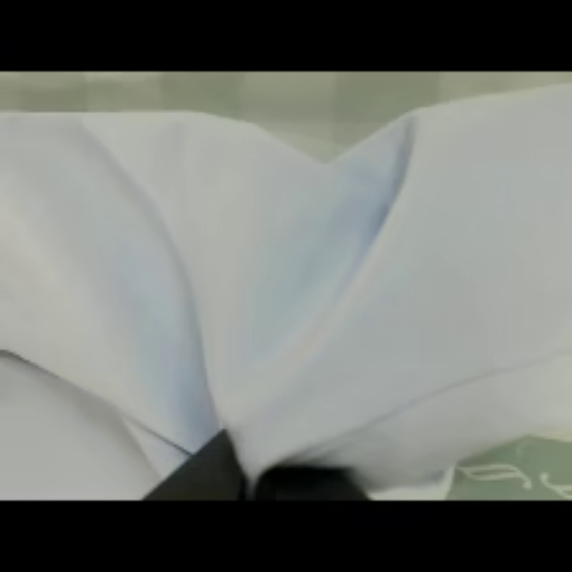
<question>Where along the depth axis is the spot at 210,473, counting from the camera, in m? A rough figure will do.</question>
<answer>Estimated at 0.15 m.</answer>
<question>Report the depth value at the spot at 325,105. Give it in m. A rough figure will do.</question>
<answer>Looks like 0.24 m.</answer>
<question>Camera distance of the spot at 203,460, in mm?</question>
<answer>153 mm or so.</answer>
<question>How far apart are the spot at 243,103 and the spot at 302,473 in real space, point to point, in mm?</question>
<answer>Around 170 mm, point to point.</answer>
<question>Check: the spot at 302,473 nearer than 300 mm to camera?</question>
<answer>yes</answer>
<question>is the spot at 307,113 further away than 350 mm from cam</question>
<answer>no</answer>
